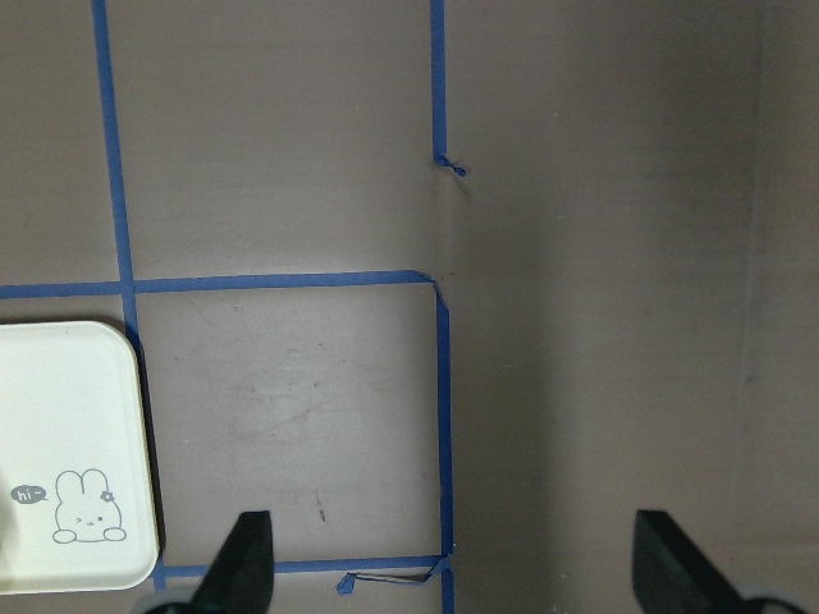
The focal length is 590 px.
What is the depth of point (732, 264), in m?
0.460
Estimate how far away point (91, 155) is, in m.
0.435
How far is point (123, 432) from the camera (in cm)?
46.9
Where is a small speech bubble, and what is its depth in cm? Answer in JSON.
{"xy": [28, 491], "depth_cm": 47.6}
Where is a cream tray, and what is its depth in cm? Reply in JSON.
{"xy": [78, 424], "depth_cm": 46.7}
